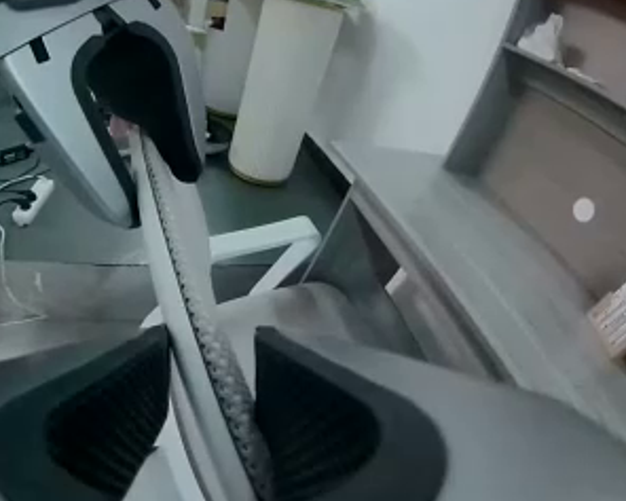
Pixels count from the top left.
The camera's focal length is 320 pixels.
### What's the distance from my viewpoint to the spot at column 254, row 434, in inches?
The depth is 4.0 in.

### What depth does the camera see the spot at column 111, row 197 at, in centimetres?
Approximately 11.8 cm.

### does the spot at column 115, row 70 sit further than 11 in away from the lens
no

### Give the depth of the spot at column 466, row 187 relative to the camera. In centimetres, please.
About 80.7 cm from the camera.

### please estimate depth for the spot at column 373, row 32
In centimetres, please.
The depth is 113.0 cm.

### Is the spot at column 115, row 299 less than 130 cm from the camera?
yes

